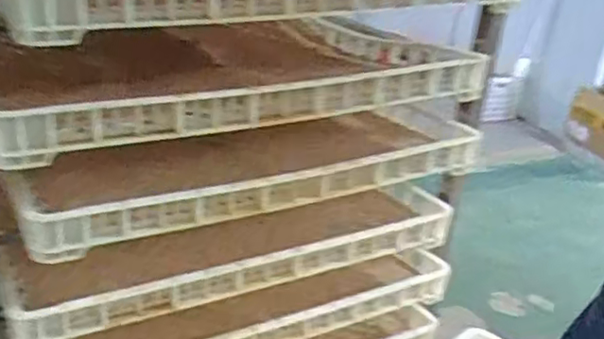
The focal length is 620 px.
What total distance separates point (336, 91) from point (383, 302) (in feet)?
1.29

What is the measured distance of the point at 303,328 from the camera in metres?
0.94

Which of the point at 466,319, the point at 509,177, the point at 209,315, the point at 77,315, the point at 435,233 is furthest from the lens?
the point at 509,177

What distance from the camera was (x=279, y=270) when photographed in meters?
0.87

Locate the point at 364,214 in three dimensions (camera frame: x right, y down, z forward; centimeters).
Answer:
(10.4, 7.8, 106.8)

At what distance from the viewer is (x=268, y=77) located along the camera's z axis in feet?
3.10

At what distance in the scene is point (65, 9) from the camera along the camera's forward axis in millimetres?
577

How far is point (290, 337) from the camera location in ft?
3.08

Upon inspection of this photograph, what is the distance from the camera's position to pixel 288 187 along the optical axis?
32.63 inches

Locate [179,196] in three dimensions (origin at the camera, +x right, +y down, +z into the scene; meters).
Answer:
(-0.147, 0.033, 0.733)

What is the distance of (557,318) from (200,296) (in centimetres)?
171.6

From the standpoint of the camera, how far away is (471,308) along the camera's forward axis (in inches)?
83.55

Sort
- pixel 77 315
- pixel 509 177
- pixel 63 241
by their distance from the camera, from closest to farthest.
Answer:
1. pixel 63 241
2. pixel 77 315
3. pixel 509 177

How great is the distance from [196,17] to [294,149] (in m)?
0.41

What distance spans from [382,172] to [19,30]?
51.1 centimetres

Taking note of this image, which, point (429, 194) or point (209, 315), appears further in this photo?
point (429, 194)

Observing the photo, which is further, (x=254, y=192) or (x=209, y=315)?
(x=209, y=315)

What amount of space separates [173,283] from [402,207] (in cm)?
46.8

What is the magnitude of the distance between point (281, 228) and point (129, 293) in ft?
0.95

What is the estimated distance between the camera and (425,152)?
932mm

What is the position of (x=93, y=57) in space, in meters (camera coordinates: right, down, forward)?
(-0.319, -0.172, 0.938)

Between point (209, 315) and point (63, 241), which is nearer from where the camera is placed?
point (63, 241)

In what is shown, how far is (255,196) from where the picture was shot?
2.669 ft
